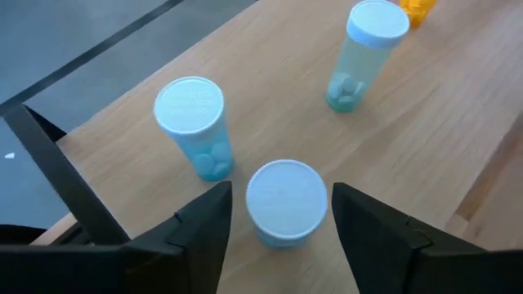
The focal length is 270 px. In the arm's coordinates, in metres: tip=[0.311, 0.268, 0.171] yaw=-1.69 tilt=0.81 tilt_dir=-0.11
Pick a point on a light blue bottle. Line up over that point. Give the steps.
Light blue bottle: at (286, 202)
Spot straight below the gripper: (287, 195)
Offset right in the picture ≈ -0.003 m
Offset up in the picture ≈ -0.009 m
Picture right, in the arm's axes = (cos(yaw), sin(yaw)) = (cos(-1.69), sin(-1.69)) = (-0.119, -0.993)
Picture up, in the arm's axes = (-sin(yaw), cos(yaw)) = (0.993, -0.119)
Move = offset right · picture right + offset up · picture up = -0.003 · (-0.119, -0.993) + (-0.009) · (0.993, -0.119) = (-0.009, 0.004) m
Target = tip + move = (0.311, 0.268) + (-0.009, 0.004) = (0.302, 0.272) m
Distance to move = √((-0.009)² + 0.004²) = 0.010 m
Lined up to begin with (within 0.02 m)? 0.010 < 0.02, so yes
